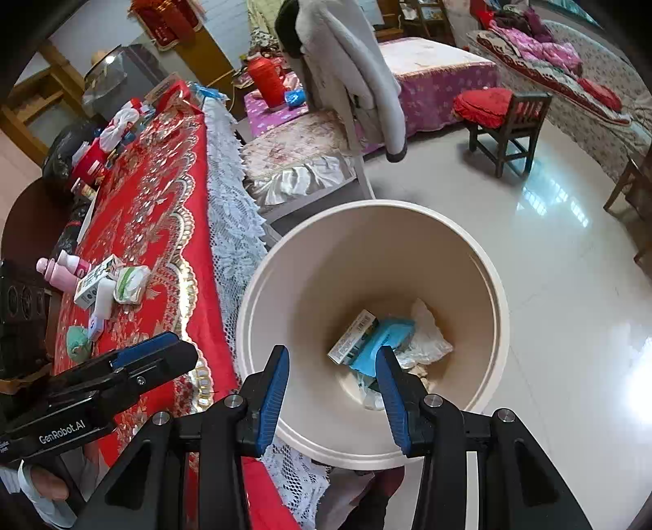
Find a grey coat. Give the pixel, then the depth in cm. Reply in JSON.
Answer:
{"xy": [359, 81], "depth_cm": 42.0}

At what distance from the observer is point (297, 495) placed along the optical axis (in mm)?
189

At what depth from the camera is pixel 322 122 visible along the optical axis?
0.775 meters

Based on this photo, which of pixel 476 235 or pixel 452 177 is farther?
pixel 452 177

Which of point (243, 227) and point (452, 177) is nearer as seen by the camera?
point (243, 227)

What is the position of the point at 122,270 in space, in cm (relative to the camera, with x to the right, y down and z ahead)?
(-31.9, -3.0, 29.3)

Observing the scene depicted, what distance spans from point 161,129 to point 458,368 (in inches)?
39.57

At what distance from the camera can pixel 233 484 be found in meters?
0.045

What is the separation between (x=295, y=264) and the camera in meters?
0.307

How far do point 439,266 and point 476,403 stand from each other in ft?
0.554

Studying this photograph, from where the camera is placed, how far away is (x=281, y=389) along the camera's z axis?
101mm

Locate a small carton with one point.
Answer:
(92, 285)

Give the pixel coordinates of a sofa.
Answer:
[590,102]

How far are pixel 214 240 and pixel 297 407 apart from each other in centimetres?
24.5

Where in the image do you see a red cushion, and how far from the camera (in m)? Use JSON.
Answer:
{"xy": [481, 107], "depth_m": 0.731}

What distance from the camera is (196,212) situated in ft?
1.045

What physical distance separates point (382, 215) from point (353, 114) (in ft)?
1.642

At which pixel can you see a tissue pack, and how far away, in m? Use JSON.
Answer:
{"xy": [130, 283], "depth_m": 0.265}

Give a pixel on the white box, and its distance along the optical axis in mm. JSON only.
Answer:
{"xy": [352, 336], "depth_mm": 424}

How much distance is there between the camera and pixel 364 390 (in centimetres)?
38.9

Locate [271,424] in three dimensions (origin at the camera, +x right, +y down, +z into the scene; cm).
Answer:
(-2.0, 4.9, 8.0)

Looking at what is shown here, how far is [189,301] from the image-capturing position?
24.5 centimetres
